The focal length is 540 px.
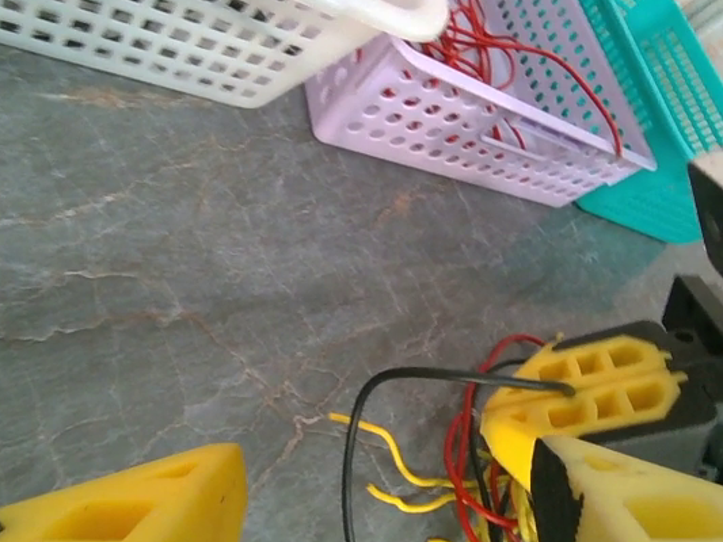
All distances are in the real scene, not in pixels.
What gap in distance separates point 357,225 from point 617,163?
7.97 inches

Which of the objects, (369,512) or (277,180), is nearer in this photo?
(369,512)

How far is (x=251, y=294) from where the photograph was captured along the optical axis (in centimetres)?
23.3

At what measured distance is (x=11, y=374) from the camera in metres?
0.170

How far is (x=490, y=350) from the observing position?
30.9 centimetres

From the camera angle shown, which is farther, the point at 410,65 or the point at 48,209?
the point at 410,65

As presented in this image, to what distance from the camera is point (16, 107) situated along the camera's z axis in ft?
0.681

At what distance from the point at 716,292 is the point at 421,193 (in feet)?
0.590

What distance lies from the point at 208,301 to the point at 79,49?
11.2 cm

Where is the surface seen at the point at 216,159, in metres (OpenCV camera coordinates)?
(-0.068, -0.052, 0.252)

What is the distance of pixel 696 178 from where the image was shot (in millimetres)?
154

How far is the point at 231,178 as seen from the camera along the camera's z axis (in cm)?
25.3

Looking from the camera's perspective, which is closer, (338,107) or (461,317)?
(338,107)

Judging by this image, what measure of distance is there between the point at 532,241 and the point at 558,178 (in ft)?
0.162

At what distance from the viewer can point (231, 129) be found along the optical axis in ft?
0.872

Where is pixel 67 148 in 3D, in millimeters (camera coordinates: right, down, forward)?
(-115, -48, 212)

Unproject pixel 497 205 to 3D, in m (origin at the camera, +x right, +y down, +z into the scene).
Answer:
(0.099, -0.048, 0.383)

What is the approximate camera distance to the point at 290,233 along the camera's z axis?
26.0cm

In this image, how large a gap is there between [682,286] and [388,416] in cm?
13.5

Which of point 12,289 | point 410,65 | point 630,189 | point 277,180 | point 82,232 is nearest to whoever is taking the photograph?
point 12,289

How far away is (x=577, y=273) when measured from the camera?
40.9cm

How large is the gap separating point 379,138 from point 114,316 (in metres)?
0.169

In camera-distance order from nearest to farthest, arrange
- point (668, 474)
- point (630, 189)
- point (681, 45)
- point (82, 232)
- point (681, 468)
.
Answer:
1. point (668, 474)
2. point (681, 468)
3. point (82, 232)
4. point (630, 189)
5. point (681, 45)
